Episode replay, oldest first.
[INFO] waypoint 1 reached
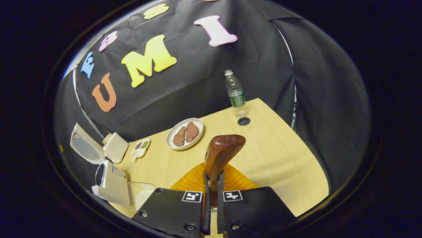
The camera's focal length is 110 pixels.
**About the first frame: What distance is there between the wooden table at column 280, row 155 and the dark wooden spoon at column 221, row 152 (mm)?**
255

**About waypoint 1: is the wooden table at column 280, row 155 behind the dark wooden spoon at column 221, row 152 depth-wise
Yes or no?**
Yes

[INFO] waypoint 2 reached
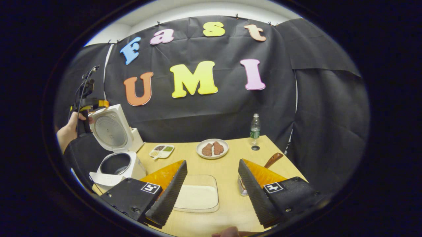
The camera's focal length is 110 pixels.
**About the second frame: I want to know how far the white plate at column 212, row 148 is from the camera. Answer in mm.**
664

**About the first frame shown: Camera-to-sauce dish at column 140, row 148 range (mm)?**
524

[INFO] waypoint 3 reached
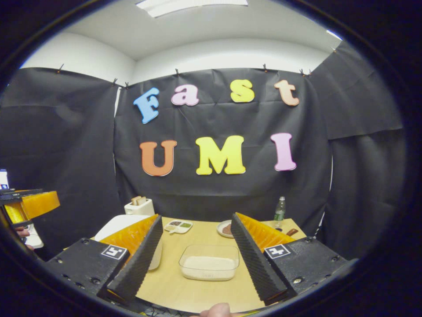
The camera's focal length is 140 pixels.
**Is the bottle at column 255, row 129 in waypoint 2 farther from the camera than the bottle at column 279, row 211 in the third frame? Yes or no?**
No

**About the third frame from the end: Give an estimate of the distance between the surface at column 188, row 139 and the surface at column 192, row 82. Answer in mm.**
372

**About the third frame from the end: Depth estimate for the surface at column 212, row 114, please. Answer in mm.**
562

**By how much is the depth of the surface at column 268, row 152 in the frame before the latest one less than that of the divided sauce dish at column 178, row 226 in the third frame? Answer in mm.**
232

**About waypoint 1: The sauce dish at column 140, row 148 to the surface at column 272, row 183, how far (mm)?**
679

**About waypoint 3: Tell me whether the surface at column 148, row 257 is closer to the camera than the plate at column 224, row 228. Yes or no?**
Yes

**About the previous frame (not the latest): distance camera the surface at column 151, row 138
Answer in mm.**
830

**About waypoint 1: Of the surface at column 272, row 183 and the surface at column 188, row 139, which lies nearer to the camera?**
surface at column 272, row 183

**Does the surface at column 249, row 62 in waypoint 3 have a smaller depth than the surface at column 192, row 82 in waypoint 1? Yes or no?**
No

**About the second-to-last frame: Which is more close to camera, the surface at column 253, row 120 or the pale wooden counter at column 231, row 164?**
pale wooden counter at column 231, row 164

